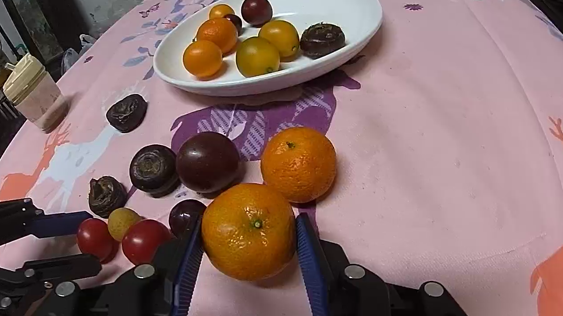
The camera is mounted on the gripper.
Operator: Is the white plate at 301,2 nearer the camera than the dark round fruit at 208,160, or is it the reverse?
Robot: the dark round fruit
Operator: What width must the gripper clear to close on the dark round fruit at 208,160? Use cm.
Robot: 4.0 cm
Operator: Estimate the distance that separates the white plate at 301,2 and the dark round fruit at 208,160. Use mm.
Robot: 278 mm
